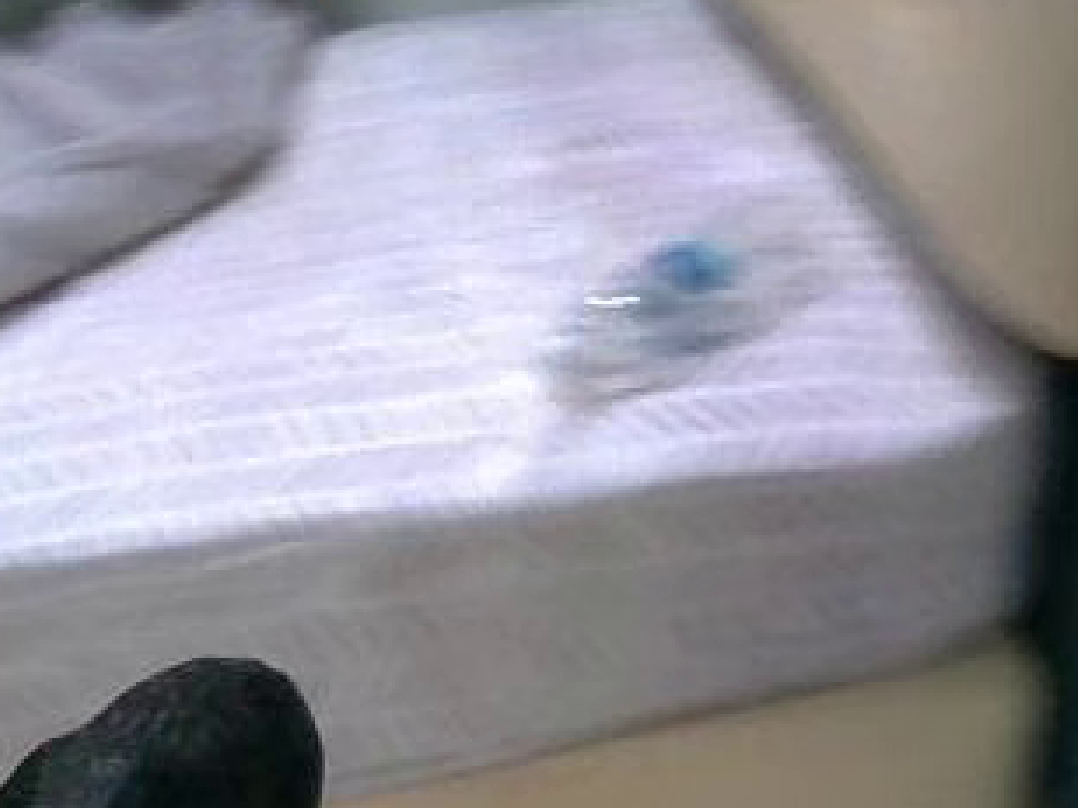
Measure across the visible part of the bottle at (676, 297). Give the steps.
Actual span ≈ 6.7 cm
Endpoints: (652, 252), (708, 357)
Span in the image = √((708 − 652)² + (357 − 252)²) = 119 px
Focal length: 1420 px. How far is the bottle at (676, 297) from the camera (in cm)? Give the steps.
Distance from the camera = focal length × actual span / span in the image = 1420 × 6.7 / 119 = 79.9 cm
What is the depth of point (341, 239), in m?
0.987
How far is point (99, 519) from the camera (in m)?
0.732
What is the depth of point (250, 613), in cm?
74.6
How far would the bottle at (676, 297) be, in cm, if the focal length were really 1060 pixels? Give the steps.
Distance from the camera = focal length × actual span / span in the image = 1060 × 6.7 / 119 = 59.7 cm
